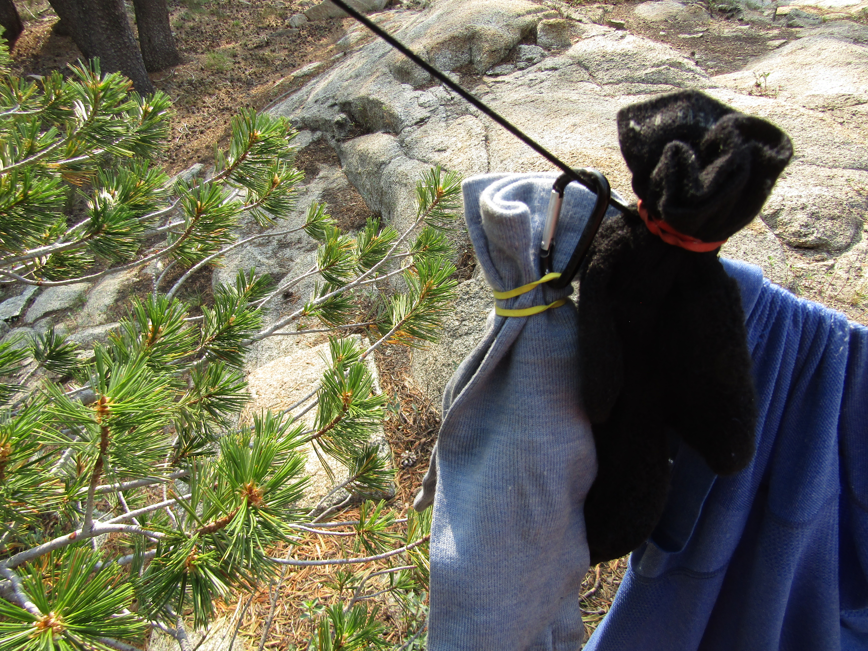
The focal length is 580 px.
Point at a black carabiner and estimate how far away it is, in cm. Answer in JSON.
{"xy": [588, 229], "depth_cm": 35.8}
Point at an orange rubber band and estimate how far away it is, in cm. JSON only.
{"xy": [675, 234], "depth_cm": 33.1}
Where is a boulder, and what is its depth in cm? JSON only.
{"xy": [290, 390], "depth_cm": 121.7}
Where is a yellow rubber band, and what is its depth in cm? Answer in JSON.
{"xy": [529, 309], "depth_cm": 36.7}
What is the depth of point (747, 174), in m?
0.295
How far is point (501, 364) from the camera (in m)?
0.386
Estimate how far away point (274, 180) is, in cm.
80.0
